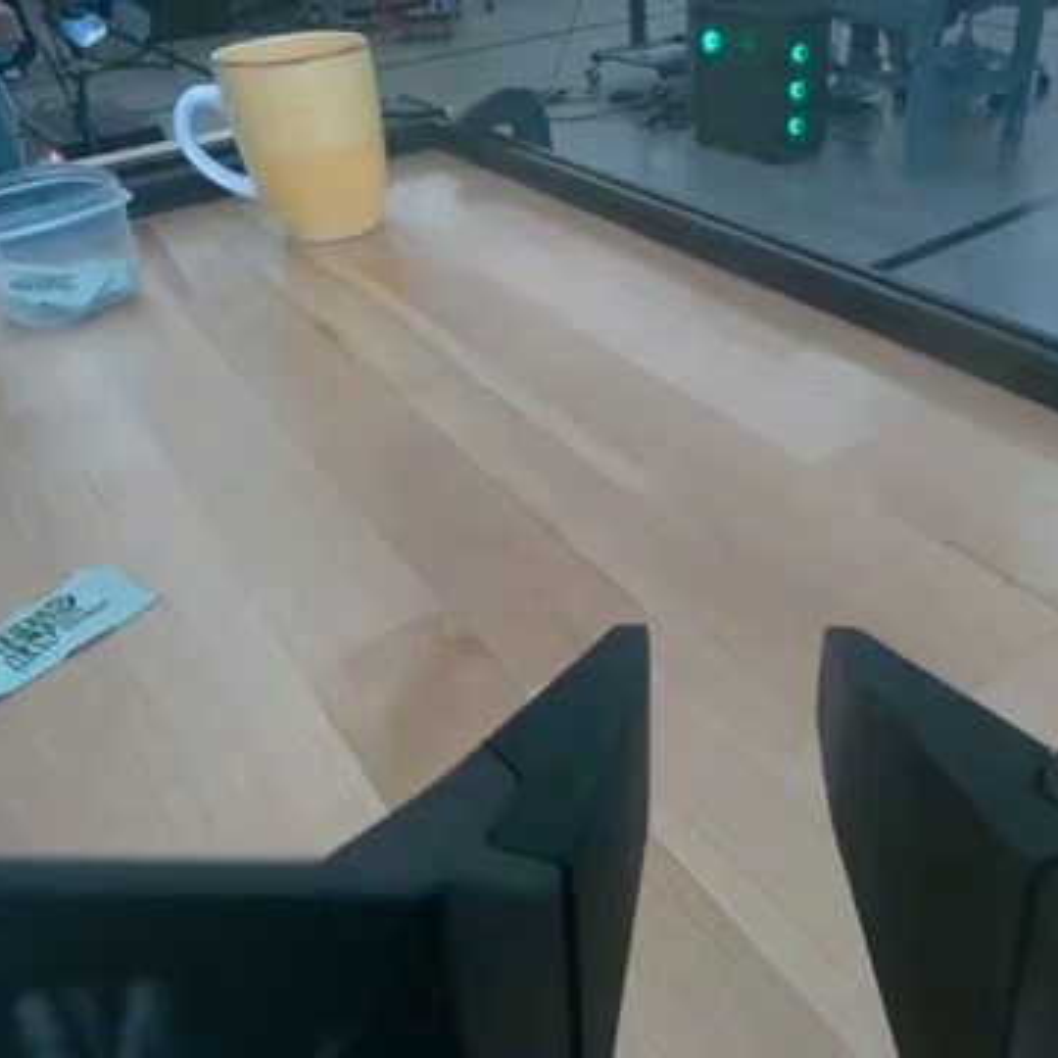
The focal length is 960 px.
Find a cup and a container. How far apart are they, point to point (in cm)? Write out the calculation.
Cup: pixel (295, 92), depth ≈ 51.1 cm
Container: pixel (33, 224), depth ≈ 46.5 cm
Offset in the image plane ≈ 14.1 cm
Depth offset = 51.1 - 46.5 = 4.6 cm
Distance = √(offset in the image plane² + depth offset²) = √(14.1² + 4.6²) = 14.8 cm
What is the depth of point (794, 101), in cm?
329.4
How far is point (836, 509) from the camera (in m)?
0.34
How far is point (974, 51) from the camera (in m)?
3.30
